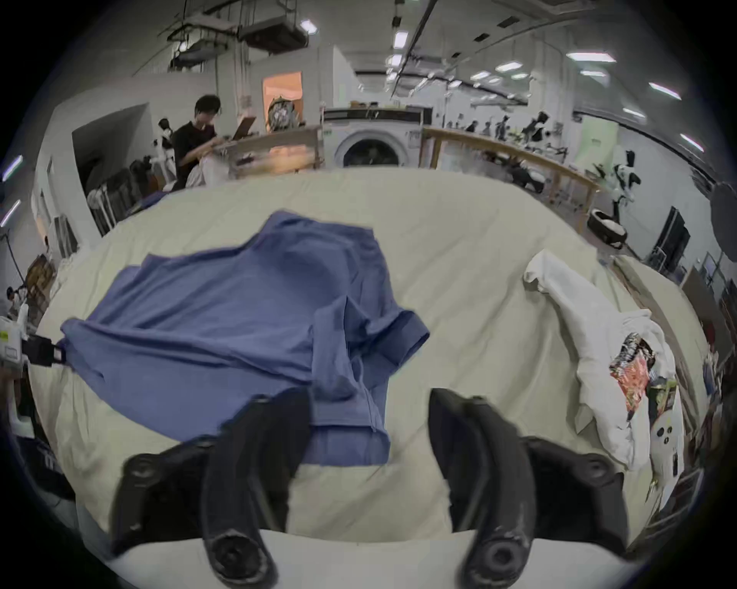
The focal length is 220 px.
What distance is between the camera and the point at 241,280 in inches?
10.70

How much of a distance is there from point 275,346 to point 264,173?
161.3 cm

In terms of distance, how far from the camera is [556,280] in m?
0.252

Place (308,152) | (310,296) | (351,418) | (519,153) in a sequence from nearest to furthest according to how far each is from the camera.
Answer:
(351,418) → (310,296) → (519,153) → (308,152)

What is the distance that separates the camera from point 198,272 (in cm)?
28.6

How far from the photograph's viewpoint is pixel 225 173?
1247mm

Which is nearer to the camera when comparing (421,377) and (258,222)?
(421,377)

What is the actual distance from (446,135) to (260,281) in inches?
53.60

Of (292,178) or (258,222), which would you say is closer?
(258,222)

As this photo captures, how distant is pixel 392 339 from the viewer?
200 mm

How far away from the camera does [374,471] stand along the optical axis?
0.138 metres

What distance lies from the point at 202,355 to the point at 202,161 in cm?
175.0

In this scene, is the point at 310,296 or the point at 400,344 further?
the point at 310,296

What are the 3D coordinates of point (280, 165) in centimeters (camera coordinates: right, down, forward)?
(-70.1, -102.8, 144.7)

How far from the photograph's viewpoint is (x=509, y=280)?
0.928 feet

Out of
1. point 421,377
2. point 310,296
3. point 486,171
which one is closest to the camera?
point 421,377

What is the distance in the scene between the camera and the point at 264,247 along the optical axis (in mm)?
299

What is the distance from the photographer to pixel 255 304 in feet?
0.798

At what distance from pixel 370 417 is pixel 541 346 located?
0.211 m

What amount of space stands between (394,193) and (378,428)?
1.682 ft

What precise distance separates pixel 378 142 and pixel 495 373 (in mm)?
1356

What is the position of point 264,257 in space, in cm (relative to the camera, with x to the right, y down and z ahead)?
(-15.2, -5.4, 29.5)

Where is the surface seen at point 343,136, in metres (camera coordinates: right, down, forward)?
(-0.146, -0.936, 1.072)
